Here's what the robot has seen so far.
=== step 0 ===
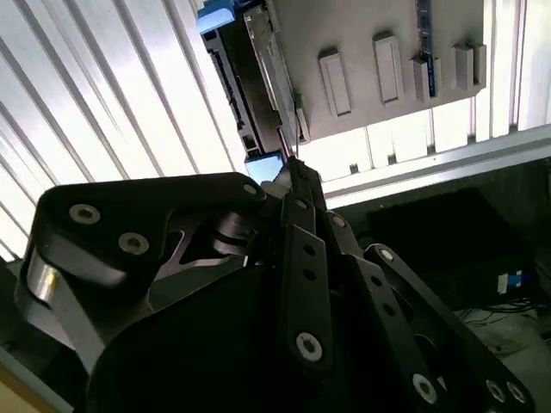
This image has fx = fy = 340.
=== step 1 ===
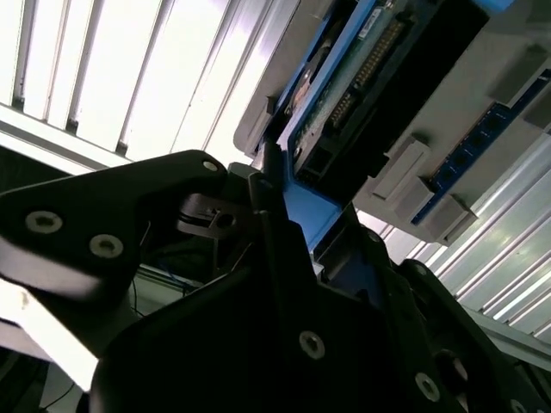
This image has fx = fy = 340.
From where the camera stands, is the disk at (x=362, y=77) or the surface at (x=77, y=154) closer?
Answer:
the disk at (x=362, y=77)
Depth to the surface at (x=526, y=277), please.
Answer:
13.5 inches
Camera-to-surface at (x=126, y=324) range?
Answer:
2.6 inches
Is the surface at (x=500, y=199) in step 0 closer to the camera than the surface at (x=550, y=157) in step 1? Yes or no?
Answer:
no
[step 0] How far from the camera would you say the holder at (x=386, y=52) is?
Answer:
11.1 inches
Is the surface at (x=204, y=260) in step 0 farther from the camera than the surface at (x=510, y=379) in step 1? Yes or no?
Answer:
yes
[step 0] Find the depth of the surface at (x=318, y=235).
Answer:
4.7 inches
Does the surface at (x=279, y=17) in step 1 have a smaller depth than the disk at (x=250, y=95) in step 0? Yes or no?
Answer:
no
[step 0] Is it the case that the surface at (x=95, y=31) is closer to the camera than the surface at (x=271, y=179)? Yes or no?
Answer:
no
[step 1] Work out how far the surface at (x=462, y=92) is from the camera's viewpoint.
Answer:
9.5 inches
